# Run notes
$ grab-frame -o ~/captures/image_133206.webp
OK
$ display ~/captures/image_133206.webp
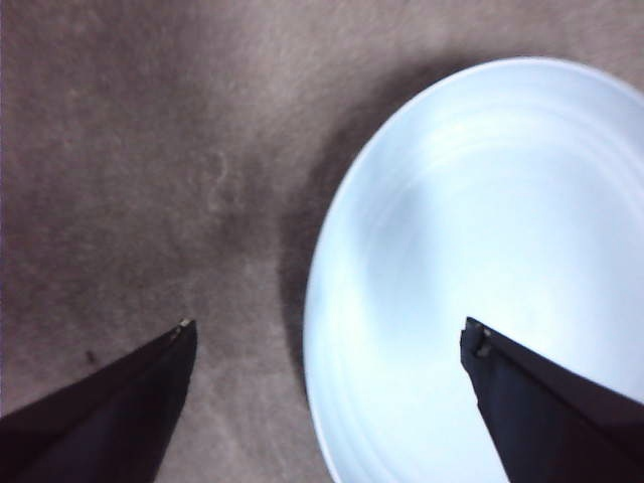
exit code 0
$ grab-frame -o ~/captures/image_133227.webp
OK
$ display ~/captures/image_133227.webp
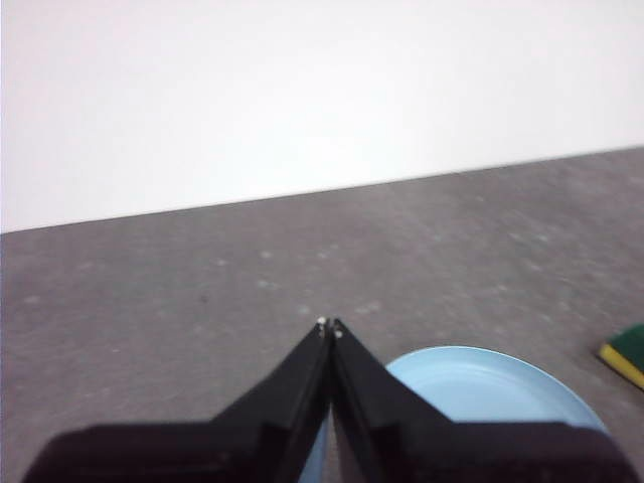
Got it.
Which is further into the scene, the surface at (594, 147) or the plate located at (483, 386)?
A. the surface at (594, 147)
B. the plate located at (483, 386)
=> A
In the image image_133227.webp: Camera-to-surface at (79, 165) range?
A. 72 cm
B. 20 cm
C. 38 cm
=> A
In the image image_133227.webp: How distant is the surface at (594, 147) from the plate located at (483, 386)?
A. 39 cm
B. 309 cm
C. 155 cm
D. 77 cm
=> D
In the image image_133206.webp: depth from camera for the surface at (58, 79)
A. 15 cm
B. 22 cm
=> A
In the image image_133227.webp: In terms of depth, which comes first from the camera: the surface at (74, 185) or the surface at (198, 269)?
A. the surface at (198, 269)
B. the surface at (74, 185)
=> A
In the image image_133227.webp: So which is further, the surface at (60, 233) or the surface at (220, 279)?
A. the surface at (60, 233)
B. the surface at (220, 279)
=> A
